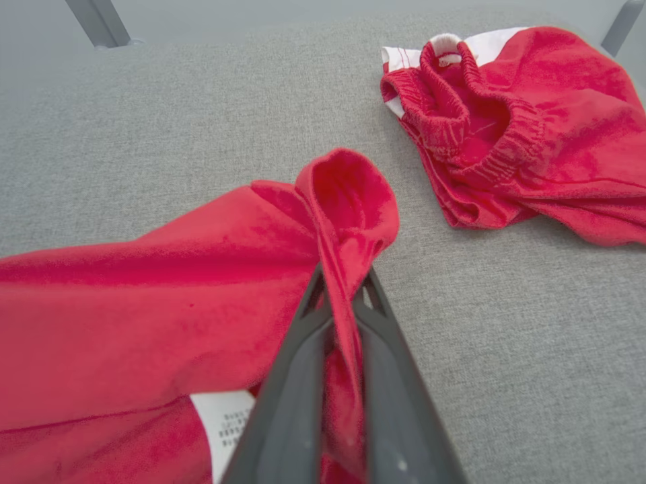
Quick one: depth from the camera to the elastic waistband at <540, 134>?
Around 6in.
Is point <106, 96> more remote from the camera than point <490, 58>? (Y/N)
Y.
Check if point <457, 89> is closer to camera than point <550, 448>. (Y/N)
N.
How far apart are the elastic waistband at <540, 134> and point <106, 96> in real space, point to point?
Around 12in.
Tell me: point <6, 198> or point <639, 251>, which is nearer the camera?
Point <639, 251>.
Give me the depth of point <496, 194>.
Around 7in.
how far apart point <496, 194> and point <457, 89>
Around 3in.
